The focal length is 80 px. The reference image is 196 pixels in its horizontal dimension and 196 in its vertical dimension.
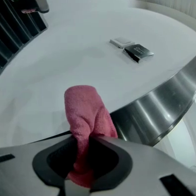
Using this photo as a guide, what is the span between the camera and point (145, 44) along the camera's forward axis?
0.954 ft

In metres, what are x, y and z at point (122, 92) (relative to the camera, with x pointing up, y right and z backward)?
(0.013, 0.065, -0.196)

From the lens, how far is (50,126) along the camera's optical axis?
17.1 centimetres

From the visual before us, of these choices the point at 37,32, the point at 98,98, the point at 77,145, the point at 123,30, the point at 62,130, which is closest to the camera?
the point at 77,145

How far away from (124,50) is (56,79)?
0.298 m

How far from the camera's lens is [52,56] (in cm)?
32.9

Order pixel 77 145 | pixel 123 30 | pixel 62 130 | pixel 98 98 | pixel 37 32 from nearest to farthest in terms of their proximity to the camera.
1. pixel 77 145
2. pixel 98 98
3. pixel 62 130
4. pixel 123 30
5. pixel 37 32

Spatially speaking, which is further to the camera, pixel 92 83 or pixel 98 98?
pixel 92 83

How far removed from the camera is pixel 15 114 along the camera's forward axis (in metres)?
0.194

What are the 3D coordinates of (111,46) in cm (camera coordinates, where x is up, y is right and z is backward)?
(23.2, 6.8, -30.1)

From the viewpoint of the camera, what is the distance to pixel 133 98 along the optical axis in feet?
0.611

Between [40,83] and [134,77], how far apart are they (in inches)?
13.51

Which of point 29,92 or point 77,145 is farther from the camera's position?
point 29,92

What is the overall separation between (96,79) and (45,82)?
0.674 feet

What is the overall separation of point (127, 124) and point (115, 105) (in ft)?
0.213

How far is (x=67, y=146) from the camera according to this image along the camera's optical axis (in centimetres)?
6.9

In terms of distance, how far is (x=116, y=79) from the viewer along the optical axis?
21.6 cm

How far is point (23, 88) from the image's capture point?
25.1 centimetres

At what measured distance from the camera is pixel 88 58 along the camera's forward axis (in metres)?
0.273

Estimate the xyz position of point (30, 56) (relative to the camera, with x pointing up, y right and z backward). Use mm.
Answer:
(350, -544, -415)

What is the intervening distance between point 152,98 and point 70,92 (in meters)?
0.157

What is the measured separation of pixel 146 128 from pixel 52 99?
0.251 meters

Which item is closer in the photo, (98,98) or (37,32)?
(98,98)
